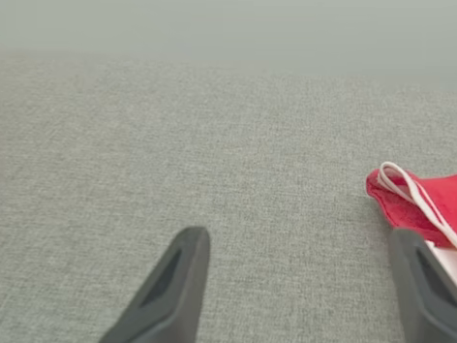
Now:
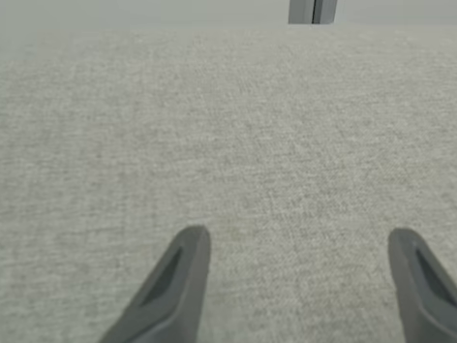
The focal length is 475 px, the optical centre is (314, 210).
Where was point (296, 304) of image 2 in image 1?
moved
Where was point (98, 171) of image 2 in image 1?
[424, 155]
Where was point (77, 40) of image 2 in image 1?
[385, 84]
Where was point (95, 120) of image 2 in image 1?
[414, 130]
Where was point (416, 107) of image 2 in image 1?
out of view
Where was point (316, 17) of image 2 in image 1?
out of view
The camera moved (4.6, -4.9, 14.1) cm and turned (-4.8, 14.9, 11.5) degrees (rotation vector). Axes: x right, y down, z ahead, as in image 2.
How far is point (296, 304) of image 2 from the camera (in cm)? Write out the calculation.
Same point in image 1: it moved, so can't triangulate
Estimated depth ≈ 11.2 cm
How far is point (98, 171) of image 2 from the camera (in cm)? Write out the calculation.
Same point in image 1: (424, 155)
Lens distortion: small
With the camera's turn undone = (424, 155) rotated by (4.8, -14.9, -11.5) degrees = (283, 107)
Disparity in x = 283 − 98 = 185 px
Pixels from centre = 283 − 314 = -31 px
Depth = (focal length × move right − pixels from centre × move ahead) / disparity = (475 × 4.6 − (-31) × 14.1) / 185 = (2185 − (-437.1)) / 185 = 2622.1 / 185 = 14.2 cm
